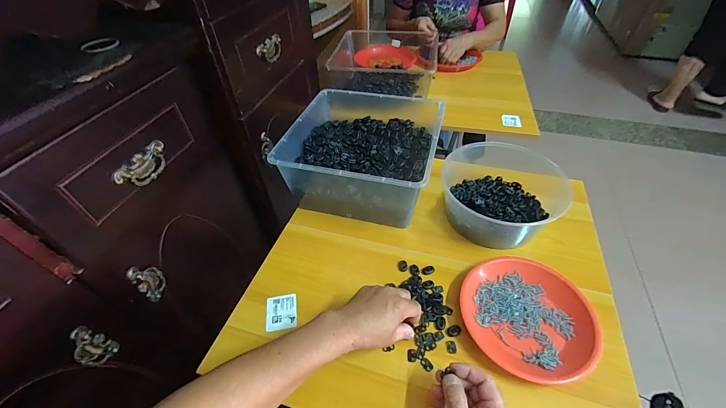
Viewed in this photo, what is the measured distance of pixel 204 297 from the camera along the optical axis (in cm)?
72.4

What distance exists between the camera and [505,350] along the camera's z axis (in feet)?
1.52

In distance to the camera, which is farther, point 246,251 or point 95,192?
point 246,251

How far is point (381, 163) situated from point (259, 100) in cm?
29.4

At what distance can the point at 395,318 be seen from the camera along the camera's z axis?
42.0 centimetres

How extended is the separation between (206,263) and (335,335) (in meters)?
0.47

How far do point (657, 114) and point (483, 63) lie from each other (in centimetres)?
154.1

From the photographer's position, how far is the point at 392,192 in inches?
23.25

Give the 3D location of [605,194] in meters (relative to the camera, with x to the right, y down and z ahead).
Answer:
(1.185, -0.046, 1.531)

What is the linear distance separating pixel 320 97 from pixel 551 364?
689 millimetres

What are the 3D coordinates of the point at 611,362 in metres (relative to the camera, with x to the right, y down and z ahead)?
(0.366, 0.235, 0.462)

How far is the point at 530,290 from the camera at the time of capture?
0.52m

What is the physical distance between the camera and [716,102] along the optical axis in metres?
1.75

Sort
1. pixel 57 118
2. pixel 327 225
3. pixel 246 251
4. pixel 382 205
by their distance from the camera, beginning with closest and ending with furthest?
pixel 57 118 → pixel 382 205 → pixel 327 225 → pixel 246 251

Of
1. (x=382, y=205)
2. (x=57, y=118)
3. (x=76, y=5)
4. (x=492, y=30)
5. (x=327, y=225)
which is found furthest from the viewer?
(x=492, y=30)

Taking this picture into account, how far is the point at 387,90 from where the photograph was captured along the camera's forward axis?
101.2 centimetres

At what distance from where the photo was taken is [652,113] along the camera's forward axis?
6.447 feet

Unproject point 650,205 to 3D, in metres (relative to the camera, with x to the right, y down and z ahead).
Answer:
(1.340, 0.008, 1.458)

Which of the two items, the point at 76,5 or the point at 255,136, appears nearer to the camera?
the point at 76,5

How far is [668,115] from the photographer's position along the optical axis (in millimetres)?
1891

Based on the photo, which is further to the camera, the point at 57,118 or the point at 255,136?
the point at 255,136

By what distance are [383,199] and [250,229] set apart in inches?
15.53

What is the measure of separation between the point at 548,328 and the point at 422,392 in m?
0.22
